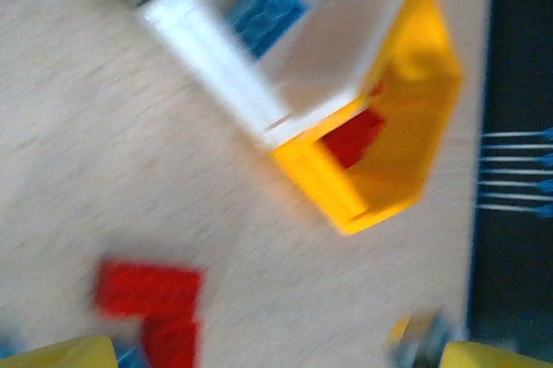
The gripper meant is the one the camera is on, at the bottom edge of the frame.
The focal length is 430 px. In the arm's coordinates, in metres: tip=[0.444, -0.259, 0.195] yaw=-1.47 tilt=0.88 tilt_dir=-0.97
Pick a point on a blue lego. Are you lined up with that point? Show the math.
Blue lego: pixel (272, 7)
Where the gripper would land if it went straight down: (26, 249)
Offset right in the picture ≈ 0.136 m
Offset up in the picture ≈ 0.145 m
Picture right, in the arm's axes = (cos(yaw), sin(yaw)) = (cos(-1.47), sin(-1.47)) = (0.101, -0.995)
Picture up, in the arm's axes = (-sin(yaw), cos(yaw)) = (0.995, 0.101)
Move = offset right · picture right + offset up · picture up = 0.136 · (0.101, -0.995) + 0.145 · (0.995, 0.101) = (0.158, -0.121) m
New position = tip + move = (0.444, -0.259) + (0.158, -0.121) = (0.602, -0.380) m
Distance to move = √(0.158² + (-0.121)²) = 0.199 m
Lined up (within 0.02 m)? 0.199 ≥ 0.02, so no
